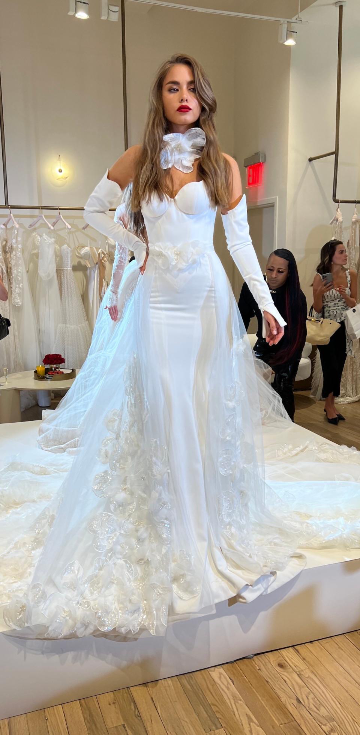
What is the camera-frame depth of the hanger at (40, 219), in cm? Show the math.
Edge pixels: (28, 227), (53, 227)
Real size across the line of sight ≈ 24.5 cm
Apparent size = 53 - 28 = 25 px
Focal length ≈ 560 px
Depth = focal length · real size / apparent size = 560 · 24.5 / 25 = 548.8 cm
